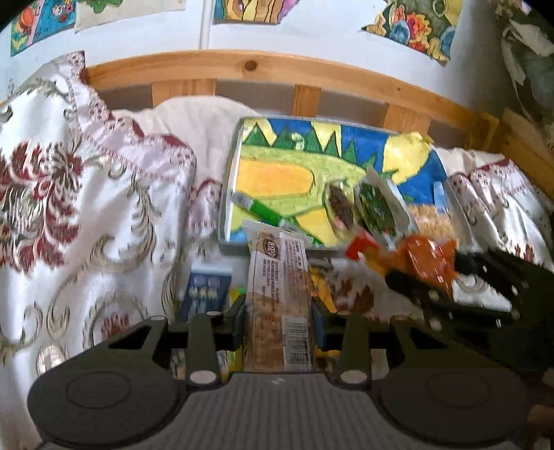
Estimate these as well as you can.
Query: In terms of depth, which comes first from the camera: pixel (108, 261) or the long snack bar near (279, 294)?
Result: Looks like the long snack bar near (279, 294).
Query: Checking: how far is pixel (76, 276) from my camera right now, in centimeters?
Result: I'd say 18.5 centimeters.
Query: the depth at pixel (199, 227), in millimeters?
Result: Somewhere near 311 millimeters.
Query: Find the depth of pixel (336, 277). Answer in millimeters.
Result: 289 millimeters or so.
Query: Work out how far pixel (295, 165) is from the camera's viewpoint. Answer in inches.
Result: Roughly 15.4 inches from the viewpoint.
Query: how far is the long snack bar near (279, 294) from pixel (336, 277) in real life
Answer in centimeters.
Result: Roughly 16.2 centimeters in a straight line.
